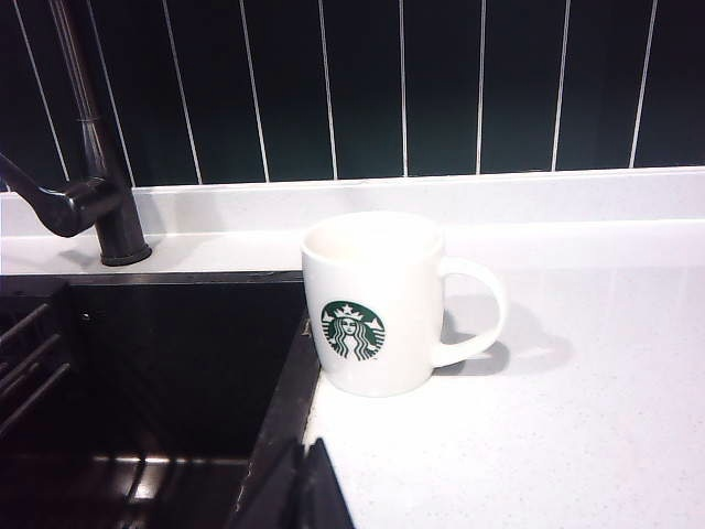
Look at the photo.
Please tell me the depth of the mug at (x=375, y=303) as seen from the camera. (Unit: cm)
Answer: 27 centimetres
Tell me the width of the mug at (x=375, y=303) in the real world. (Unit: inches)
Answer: 4 inches
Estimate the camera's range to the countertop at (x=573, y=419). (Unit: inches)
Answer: 11 inches
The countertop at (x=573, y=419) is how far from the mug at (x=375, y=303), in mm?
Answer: 126 millimetres
